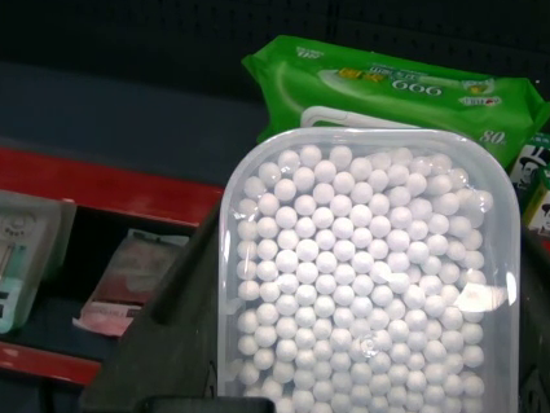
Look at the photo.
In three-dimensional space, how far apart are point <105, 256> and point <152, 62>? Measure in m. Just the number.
0.364
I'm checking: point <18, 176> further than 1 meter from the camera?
No
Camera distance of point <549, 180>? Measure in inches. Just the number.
12.3
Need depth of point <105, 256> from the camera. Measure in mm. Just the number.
810
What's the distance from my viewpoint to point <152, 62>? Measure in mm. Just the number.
648
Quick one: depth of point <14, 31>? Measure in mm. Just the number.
681
